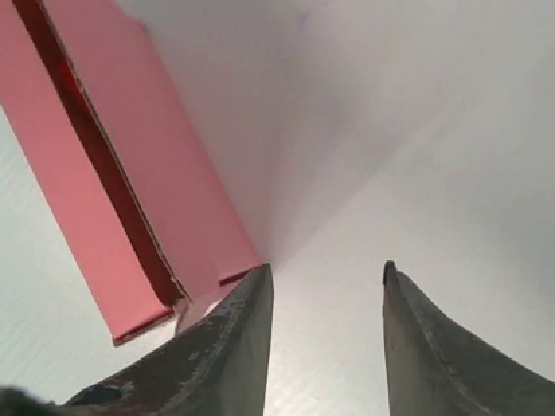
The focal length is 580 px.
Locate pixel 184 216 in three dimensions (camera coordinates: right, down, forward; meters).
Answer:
(-0.031, 0.003, 0.203)

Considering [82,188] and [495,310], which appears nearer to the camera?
[82,188]

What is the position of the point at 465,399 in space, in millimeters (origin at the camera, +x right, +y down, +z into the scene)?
(23, 24, 69)

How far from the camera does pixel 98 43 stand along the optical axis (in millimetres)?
199

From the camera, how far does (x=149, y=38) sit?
0.875ft

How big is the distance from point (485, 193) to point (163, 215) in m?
0.128

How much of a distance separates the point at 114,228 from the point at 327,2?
0.440 ft

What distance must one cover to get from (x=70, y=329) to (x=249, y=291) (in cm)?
18.6

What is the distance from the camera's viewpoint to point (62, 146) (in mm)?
187

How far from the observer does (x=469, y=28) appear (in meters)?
0.230

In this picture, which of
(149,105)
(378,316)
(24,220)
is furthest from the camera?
(24,220)

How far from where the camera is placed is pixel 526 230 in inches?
8.85

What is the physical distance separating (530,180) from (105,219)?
0.524 feet

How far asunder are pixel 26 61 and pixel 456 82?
0.158 m

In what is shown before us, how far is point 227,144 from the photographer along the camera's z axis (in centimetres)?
25.9

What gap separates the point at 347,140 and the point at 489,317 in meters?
0.094

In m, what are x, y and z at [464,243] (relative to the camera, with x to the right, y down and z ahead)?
(0.077, 0.015, 0.232)

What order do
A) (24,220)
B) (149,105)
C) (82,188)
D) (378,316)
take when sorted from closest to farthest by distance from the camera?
(82,188)
(149,105)
(378,316)
(24,220)

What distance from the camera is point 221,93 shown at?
10.22 inches

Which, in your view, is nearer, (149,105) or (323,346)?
(149,105)

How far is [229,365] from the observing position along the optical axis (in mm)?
87

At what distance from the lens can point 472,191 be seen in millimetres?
231

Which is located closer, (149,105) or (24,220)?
(149,105)
